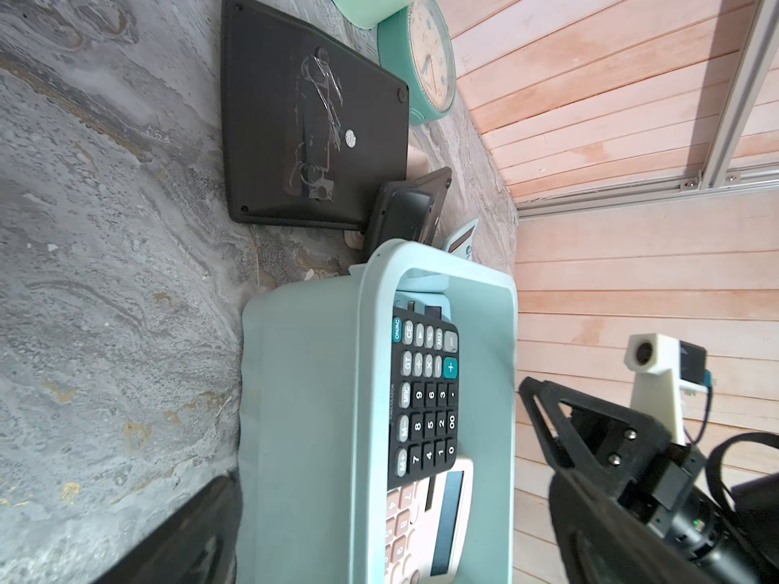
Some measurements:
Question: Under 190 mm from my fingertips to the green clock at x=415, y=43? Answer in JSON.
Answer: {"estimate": false}

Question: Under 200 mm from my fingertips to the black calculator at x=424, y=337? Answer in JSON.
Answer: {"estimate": true}

